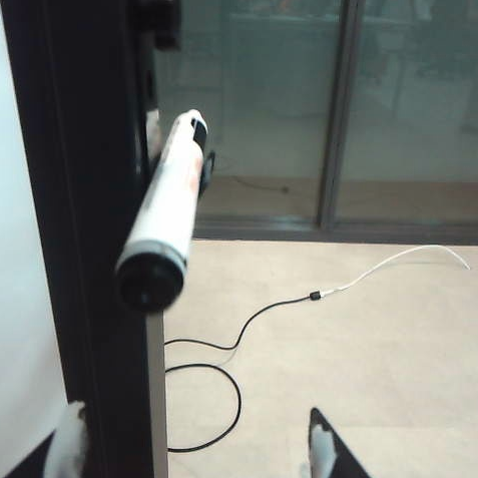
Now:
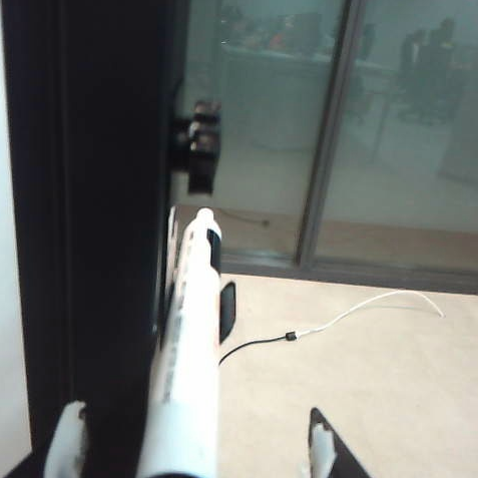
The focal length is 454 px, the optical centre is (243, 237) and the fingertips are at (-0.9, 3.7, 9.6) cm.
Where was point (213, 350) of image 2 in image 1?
[190, 189]
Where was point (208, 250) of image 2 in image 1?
[192, 131]
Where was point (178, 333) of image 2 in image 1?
[160, 175]
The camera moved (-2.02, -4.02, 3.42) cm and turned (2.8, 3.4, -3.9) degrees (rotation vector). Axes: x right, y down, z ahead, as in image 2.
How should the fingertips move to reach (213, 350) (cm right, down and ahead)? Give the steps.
In image 1: (190, 189)
Lens distortion: small
Corrected for the turn = (190, 189) rotated by (-2.8, -3.4, 3.9) degrees = (165, 207)
Shift in y = 207 - 350 = -143 px
Pixels from centre = 207 - 237 = -30 px
Depth = (focal length × move down - pixels from centre × move ahead) / shift = (454 × (-4.02) - (-30) × 3.42) / (-143) = (-1825.08 - (-102.6)) / (-143) = -1722.48 / (-143) = 12.0 cm
Right of the camera = (x - centre x) × depth / focal length = (213 - 243) × 12.0 / 454 = -0.8 cm
Down from the camera = (y - centre y) × depth / focal length = (350 - 237) × 12.0 / 454 = 3.0 cm
From the fingertips = (right, down, depth) - fingertips = (-0.8, 3.0, 12.0) - (-0.9, 3.7, 9.6) = (0.1, -0.7, 2.4) cm
Would closing now pinch that exact spot? no
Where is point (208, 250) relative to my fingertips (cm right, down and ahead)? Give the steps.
In image 1: (192, 131)
Lens distortion: small
Corrected for the turn = (192, 131) rotated by (-2.8, -3.4, 3.9) degrees = (172, 149)
Shift in y = 149 - 250 = -101 px
Pixels from centre = 149 - 237 = -88 px
Depth = (focal length × move down - pixels from centre × move ahead) / shift = (454 × (-4.02) - (-88) × 3.42) / (-101) = (-1825.08 - (-300.96)) / (-101) = -1524.12 / (-101) = 15.1 cm
Right of the camera = (x - centre x) × depth / focal length = (208 - 243) × 15.1 / 454 = -1.2 cm
Down from the camera = (y - centre y) × depth / focal length = (250 - 237) × 15.1 / 454 = 0.4 cm
From the fingertips = (right, down, depth) - fingertips = (-1.2, 0.4, 15.1) - (-0.9, 3.7, 9.6) = (-0.3, -3.3, 5.5) cm
Would closing now pinch that exact spot? no
